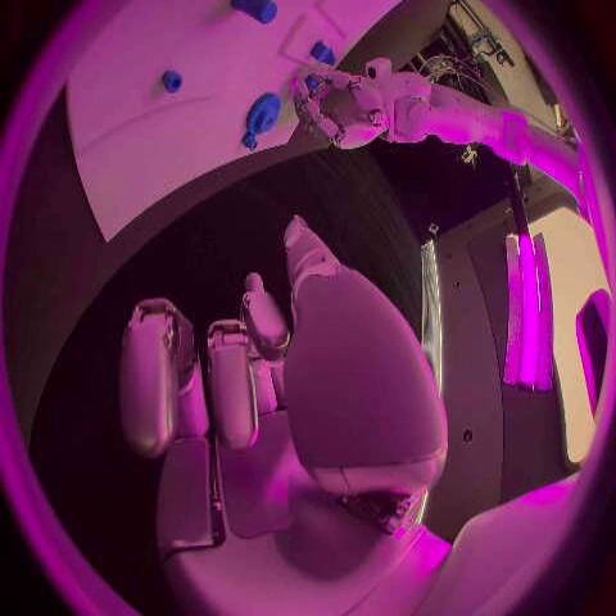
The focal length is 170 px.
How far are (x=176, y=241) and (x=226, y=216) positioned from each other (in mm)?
114

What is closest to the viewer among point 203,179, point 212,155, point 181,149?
point 181,149

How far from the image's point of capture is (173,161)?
5.56 inches

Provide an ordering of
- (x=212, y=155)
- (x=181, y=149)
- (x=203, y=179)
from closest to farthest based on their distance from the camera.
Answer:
(x=181, y=149), (x=212, y=155), (x=203, y=179)

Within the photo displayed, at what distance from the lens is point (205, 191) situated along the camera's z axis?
0.894 feet

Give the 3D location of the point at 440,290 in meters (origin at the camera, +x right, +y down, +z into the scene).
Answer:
(1.911, -0.183, 1.990)

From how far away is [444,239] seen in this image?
2270 millimetres

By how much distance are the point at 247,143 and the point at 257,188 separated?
162 millimetres

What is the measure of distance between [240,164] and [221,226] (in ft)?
0.430

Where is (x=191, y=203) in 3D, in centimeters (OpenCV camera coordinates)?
(-20.2, -14.9, 25.2)

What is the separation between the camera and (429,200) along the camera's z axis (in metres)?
2.170

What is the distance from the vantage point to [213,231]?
301 millimetres

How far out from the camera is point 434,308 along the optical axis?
1.967 m

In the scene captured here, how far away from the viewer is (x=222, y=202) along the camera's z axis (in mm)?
311

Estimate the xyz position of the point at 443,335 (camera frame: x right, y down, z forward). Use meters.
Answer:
(1.686, 0.279, 1.701)

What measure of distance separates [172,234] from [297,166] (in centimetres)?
44.0

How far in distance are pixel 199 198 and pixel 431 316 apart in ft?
8.384

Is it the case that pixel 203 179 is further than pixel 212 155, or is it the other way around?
pixel 203 179

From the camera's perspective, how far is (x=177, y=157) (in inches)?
5.60

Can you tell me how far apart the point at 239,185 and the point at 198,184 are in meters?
0.106

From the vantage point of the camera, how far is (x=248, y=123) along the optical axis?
191 mm

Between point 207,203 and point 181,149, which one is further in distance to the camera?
point 207,203
